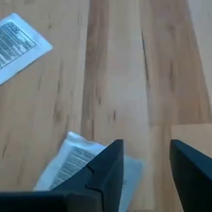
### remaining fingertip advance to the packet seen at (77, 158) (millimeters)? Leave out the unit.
9

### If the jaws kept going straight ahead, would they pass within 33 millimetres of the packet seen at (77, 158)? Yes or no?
no

